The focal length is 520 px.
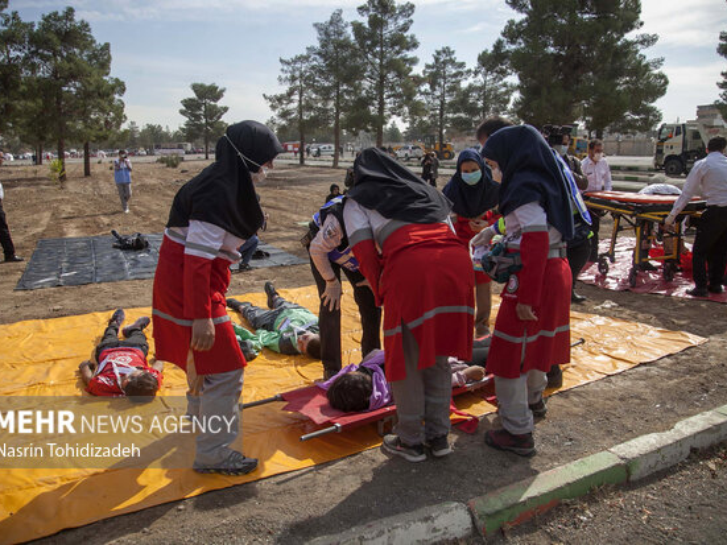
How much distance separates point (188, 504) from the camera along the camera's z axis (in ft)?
8.64

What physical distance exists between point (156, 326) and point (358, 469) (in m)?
1.40

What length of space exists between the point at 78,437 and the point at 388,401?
2.03 metres

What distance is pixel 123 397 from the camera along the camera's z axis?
150 inches

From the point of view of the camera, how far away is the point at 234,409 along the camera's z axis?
2812 millimetres

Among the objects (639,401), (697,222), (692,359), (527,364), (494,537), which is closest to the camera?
(494,537)

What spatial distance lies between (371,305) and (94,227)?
36.6ft

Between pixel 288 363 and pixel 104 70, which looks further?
pixel 104 70

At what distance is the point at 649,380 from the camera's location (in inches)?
166

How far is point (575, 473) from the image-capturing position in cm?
276

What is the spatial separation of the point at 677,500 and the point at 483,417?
122cm

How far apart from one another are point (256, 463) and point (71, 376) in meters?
2.28

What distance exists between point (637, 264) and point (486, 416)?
476 centimetres

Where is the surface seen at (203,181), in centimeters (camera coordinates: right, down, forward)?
(-80, -46, 258)

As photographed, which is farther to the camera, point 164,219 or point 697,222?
point 164,219

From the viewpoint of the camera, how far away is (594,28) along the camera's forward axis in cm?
2444

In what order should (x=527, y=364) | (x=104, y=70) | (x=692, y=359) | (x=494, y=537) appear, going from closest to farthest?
(x=494, y=537), (x=527, y=364), (x=692, y=359), (x=104, y=70)

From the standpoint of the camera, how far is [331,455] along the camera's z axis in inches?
123

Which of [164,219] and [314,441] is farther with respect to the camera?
[164,219]

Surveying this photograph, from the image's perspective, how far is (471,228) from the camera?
4.62 metres

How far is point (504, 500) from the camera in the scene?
8.31 ft

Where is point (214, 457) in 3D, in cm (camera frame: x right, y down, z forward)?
(-82, 102, 284)

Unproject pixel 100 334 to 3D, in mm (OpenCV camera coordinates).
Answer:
(-2679, 632, 5249)
